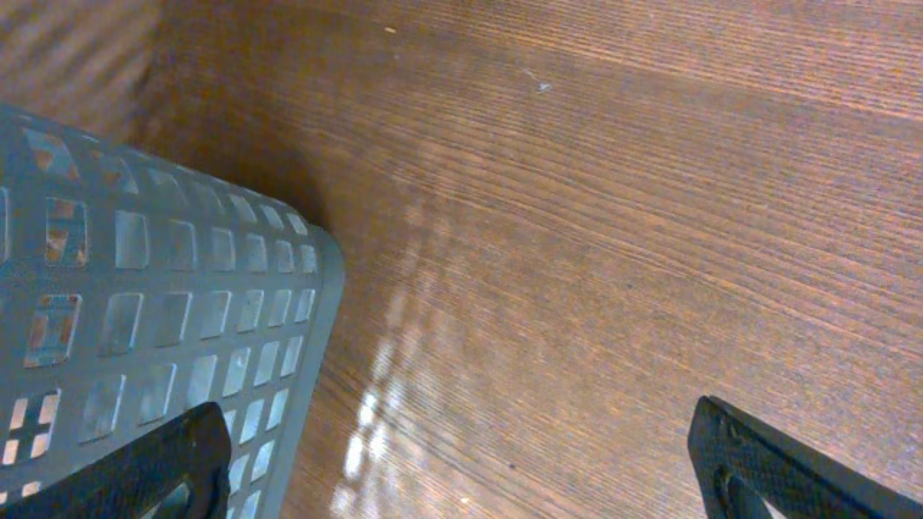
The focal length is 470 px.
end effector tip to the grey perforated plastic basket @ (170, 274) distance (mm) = 162
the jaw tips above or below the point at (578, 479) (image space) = above
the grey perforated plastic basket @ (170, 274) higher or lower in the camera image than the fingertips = higher
